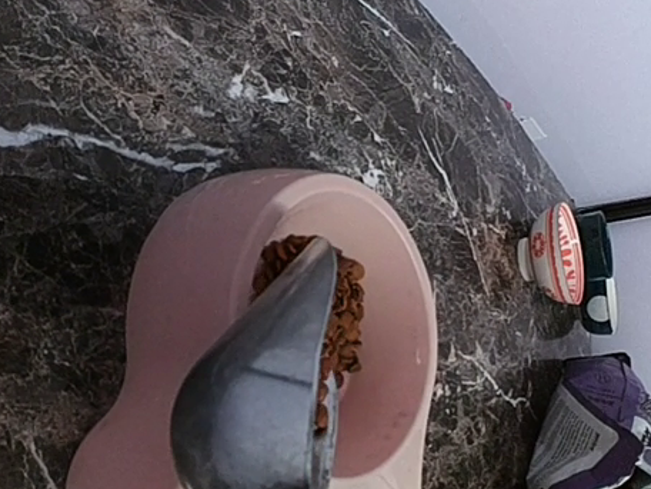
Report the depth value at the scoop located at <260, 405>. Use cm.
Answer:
About 9.2 cm from the camera.
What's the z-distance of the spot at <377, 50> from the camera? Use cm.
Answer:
It's about 36.4 cm away.
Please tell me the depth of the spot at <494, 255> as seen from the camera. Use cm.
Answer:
Roughly 46.7 cm from the viewpoint.
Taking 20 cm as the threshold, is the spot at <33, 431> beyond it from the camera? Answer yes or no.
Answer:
No.
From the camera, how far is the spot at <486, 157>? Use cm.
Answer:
That's 49.7 cm.
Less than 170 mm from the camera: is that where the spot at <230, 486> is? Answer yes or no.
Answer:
Yes.
